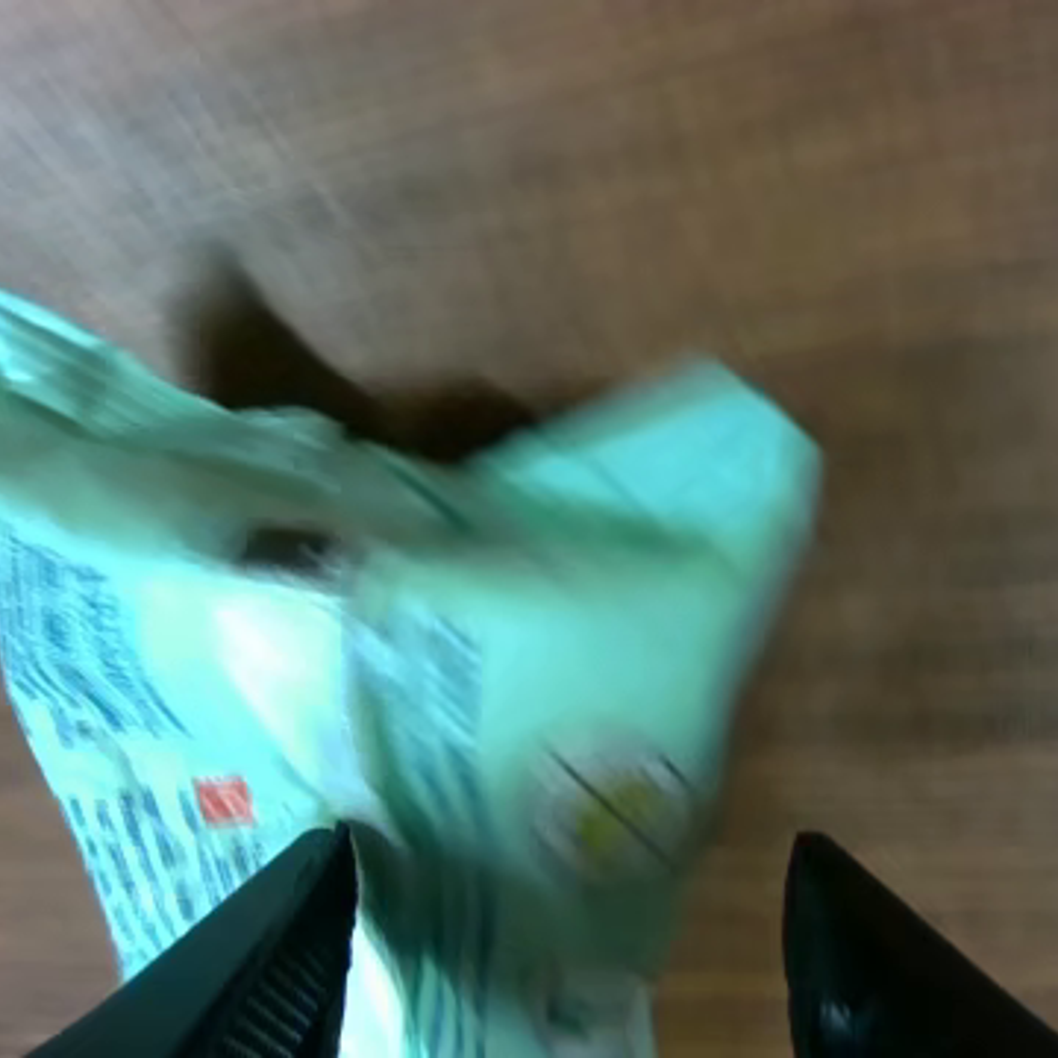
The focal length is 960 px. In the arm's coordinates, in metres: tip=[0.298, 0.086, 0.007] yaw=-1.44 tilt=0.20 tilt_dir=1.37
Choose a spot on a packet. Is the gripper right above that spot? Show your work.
Packet: pixel (330, 633)
Where the gripper would land: (565, 875)
Error right in the picture ≈ -0.022 m
Error up in the picture ≈ 0.026 m
Picture right, in the arm's axes = (cos(yaw), sin(yaw)) = (cos(-1.44), sin(-1.44)) = (0.130, -0.991)
Picture up, in the arm's axes = (-sin(yaw), cos(yaw)) = (0.991, 0.130)
Move = error right · picture right + error up · picture up = -0.022 · (0.130, -0.991) + 0.026 · (0.991, 0.130) = (0.023, 0.025) m
Goal = tip + move = (0.298, 0.086) + (0.023, 0.025) = (0.321, 0.111) m
Length of the move = √(0.023² + 0.025²) = 0.034 m
Lined up (within 0.02 m)? 0.034 ≥ 0.02, so no
